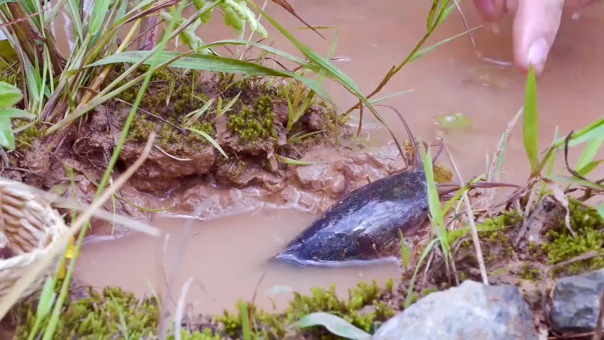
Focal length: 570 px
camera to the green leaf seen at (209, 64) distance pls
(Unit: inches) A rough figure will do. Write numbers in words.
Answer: ten inches
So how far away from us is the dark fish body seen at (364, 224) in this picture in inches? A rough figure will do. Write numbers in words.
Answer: eleven inches
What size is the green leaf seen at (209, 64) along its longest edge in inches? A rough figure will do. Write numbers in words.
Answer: four inches
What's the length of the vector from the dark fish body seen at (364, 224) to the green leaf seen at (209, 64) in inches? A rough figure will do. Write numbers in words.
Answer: four inches
